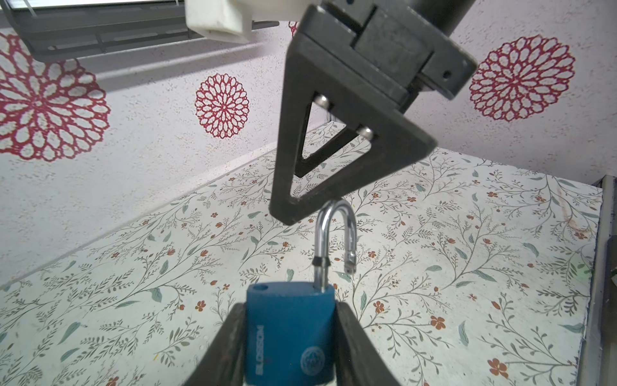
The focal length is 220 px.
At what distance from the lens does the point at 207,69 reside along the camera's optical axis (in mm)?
577

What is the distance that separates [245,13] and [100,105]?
524mm

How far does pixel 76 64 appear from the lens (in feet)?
1.39

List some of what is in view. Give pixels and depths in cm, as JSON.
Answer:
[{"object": "blue padlock", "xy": [289, 334], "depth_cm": 8.4}]

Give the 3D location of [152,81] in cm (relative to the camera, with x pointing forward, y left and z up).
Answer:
(51.2, 32.6, 24.3)

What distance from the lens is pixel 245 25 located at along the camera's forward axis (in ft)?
0.41

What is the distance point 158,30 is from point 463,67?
51.8cm

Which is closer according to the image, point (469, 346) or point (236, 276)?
point (469, 346)

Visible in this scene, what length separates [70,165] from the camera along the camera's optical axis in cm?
46.8

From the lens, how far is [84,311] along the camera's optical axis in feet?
1.21

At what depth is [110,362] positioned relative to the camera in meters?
0.30

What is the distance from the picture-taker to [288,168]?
0.350 feet

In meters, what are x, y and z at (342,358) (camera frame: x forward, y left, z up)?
(0.076, -0.019, -0.055)

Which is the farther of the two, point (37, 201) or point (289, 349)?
point (37, 201)

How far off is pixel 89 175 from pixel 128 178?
0.07 m

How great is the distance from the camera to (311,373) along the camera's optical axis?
0.270ft

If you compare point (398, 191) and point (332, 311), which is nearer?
point (332, 311)

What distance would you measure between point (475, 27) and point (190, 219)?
808 millimetres
